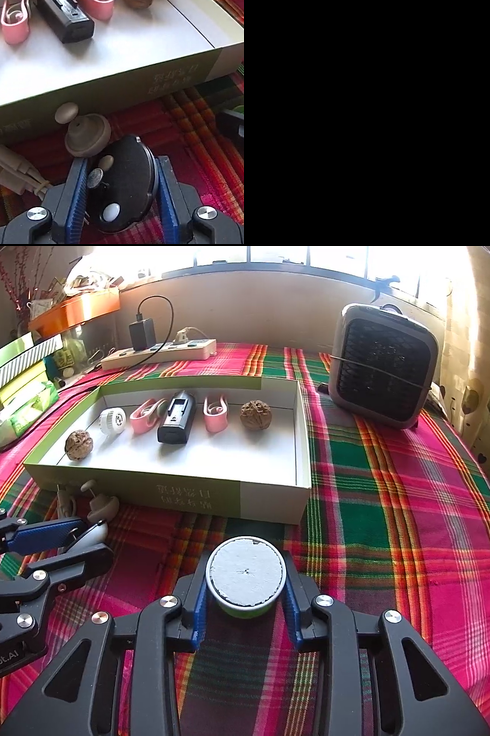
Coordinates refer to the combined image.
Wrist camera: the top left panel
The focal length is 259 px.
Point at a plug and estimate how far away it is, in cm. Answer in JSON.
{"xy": [85, 134], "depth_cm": 12.4}
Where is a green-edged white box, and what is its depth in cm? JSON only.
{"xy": [53, 106], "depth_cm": 12.4}
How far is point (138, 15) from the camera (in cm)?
22.3
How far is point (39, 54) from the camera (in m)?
0.180
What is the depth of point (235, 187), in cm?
13.4
